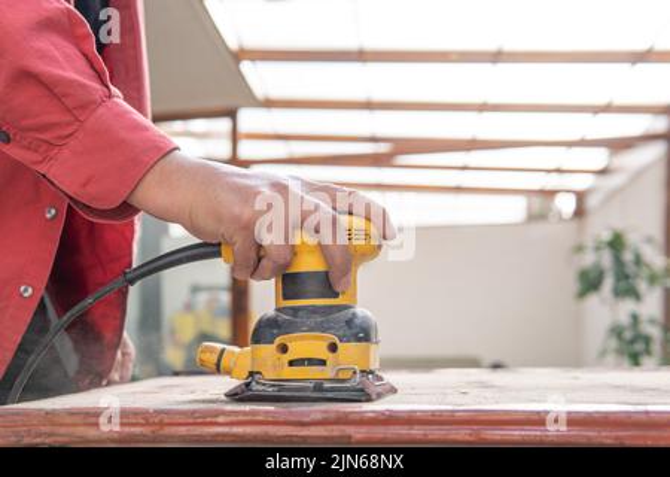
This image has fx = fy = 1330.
Is the separation between the spot at pixel (42, 160) and the camera under 2000 millimetres? Write 1 for yes and 0 for no. Answer: 1
For this image, determine the depth of the black power cord. Answer: ~1006 millimetres
Estimate the camera's range to the spot at pixel (261, 196). Answer: ~956 millimetres
From this vantage point, how far off is the spot at pixel (353, 391)? Answer: ~958 millimetres
